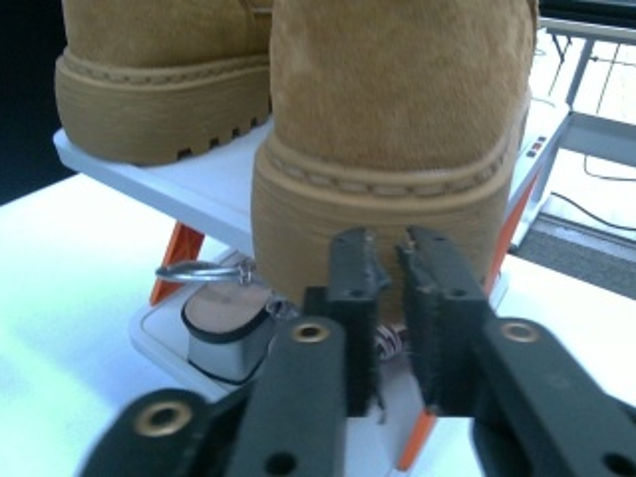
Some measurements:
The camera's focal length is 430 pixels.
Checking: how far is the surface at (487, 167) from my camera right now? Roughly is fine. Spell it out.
Twelve centimetres
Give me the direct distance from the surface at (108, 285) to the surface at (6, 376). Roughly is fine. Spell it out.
Ten centimetres
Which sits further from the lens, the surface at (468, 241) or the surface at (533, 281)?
The surface at (533, 281)
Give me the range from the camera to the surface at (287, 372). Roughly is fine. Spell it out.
Six centimetres
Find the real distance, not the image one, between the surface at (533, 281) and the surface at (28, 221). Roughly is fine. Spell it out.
Fifty-three centimetres
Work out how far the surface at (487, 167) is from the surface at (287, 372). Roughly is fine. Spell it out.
Nine centimetres
